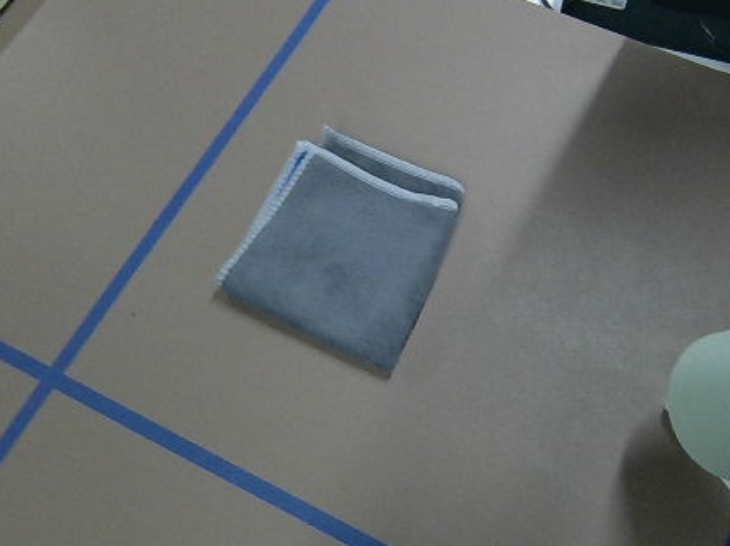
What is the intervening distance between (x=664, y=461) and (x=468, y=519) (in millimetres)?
118

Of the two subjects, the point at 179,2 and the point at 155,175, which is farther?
the point at 179,2

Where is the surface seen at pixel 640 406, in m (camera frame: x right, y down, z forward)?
(0.163, 0.080, 0.460)

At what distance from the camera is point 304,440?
1.533ft

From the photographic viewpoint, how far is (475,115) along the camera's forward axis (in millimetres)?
552

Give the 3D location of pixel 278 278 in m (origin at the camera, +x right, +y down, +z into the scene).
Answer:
(-0.054, 0.003, 0.498)

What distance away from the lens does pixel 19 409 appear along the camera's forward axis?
0.49m

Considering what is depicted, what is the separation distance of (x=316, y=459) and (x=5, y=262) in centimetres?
24.4

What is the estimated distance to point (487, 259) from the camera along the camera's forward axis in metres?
0.51

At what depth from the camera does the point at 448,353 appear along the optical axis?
483mm

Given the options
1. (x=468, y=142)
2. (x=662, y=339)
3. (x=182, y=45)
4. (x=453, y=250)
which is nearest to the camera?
(x=662, y=339)

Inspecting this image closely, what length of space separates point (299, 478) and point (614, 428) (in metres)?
0.19

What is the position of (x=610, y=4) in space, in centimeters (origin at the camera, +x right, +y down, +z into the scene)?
(20.8, -22.8, 66.3)

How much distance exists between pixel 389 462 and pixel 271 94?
0.902 feet

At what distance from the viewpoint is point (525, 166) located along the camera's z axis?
0.53 m

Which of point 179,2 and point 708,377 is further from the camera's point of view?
point 179,2

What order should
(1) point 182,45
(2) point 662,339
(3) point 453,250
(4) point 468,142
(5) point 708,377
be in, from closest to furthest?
(5) point 708,377 < (2) point 662,339 < (3) point 453,250 < (4) point 468,142 < (1) point 182,45

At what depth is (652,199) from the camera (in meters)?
0.52

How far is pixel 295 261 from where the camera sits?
19.80 inches

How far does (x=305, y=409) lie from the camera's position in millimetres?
475

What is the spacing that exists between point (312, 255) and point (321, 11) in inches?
8.23

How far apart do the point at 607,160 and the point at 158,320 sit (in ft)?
1.03

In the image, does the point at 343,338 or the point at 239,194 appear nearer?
the point at 343,338
